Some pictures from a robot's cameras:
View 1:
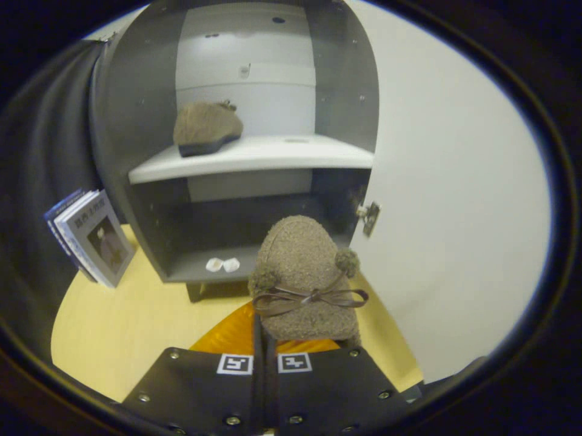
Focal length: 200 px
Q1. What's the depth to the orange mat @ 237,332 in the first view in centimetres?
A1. The orange mat @ 237,332 in the first view sits about 9.1 centimetres away.

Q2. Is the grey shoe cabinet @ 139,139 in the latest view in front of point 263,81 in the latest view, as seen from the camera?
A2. Yes

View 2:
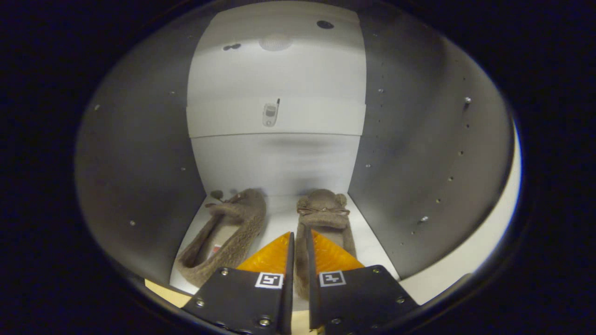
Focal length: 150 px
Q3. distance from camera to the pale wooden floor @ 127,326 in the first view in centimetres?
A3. It's about 25.6 centimetres away.

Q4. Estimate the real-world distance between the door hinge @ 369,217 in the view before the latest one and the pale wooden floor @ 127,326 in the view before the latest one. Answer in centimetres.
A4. roughly 54.9 centimetres

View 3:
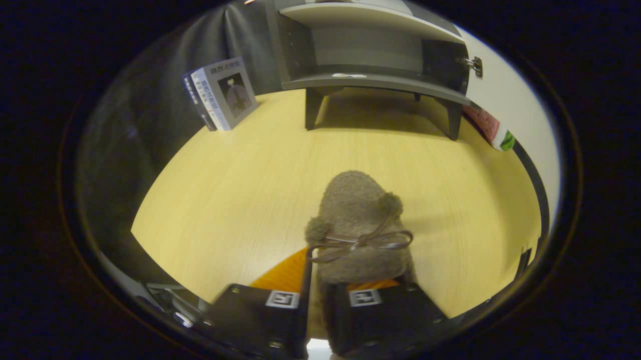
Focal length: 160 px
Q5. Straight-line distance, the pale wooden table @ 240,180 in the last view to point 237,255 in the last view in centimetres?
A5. About 14.6 centimetres.

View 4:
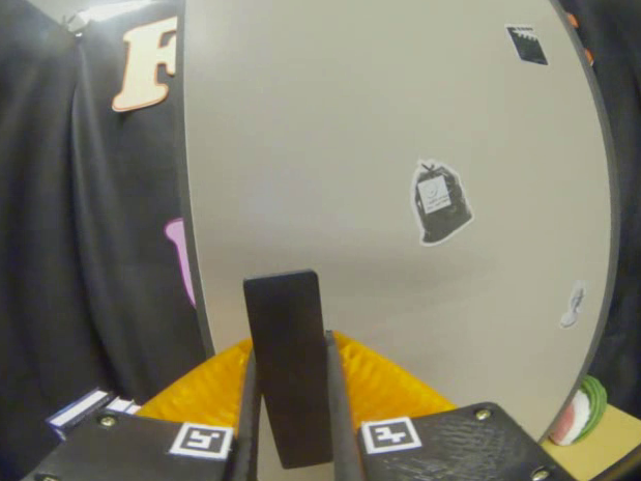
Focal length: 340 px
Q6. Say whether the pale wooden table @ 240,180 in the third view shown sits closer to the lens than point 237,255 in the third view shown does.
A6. No

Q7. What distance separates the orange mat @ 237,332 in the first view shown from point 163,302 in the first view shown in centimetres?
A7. 39.1 centimetres or so.

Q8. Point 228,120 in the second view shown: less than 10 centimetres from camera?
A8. No

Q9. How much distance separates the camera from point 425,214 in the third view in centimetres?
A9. The depth is 18.6 centimetres.

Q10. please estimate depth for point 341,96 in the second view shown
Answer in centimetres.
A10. The depth is 24.7 centimetres.

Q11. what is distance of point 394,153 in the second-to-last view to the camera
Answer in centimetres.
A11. Looks like 26.2 centimetres.

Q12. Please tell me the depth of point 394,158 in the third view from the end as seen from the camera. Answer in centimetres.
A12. About 20.3 centimetres.

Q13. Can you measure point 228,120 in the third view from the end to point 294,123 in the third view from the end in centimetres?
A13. 12.5 centimetres or so.

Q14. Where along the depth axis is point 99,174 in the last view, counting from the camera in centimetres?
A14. 64.1 centimetres from the camera.

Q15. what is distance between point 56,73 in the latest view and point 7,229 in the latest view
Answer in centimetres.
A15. It comes to 51.9 centimetres.

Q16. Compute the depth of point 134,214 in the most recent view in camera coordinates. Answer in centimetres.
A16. 64.1 centimetres from the camera.

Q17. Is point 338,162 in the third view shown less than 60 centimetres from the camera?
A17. Yes

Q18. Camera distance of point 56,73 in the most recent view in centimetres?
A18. It's about 60.5 centimetres away.

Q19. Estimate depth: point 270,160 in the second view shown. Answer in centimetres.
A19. Maybe 30.5 centimetres.

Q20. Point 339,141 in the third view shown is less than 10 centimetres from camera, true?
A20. No

